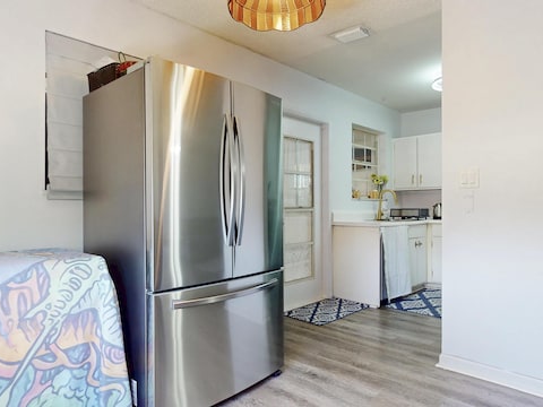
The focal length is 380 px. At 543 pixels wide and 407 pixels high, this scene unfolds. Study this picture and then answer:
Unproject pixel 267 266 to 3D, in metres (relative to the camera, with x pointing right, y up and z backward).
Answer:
(-0.02, -0.38, -2.32)

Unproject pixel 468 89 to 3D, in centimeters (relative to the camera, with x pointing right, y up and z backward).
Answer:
(123, 71, -234)

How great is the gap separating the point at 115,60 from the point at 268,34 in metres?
1.22

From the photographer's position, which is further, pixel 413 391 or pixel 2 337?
pixel 413 391

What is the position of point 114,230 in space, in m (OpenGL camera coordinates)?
(-0.82, -0.14, -2.04)

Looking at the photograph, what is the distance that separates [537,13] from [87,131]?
8.66 feet

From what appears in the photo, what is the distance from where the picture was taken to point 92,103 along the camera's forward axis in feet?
7.29

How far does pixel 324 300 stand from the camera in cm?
426

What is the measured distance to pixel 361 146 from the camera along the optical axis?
202 inches

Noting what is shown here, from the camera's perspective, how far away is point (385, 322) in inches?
134

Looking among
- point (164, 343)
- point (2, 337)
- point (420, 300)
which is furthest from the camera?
point (420, 300)

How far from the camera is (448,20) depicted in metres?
2.40

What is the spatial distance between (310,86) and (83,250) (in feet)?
9.06

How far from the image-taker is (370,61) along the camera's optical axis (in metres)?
3.62

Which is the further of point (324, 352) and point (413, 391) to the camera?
point (324, 352)

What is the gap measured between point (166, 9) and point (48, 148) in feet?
4.08

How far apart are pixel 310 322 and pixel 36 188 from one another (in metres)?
2.39

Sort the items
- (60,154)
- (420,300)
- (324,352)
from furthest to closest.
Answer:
(420,300) → (324,352) → (60,154)

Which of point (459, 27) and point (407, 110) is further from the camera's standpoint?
point (407, 110)

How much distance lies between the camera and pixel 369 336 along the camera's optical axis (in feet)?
10.1

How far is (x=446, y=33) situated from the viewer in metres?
2.41

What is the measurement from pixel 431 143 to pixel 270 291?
12.3 ft

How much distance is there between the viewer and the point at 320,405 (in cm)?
201
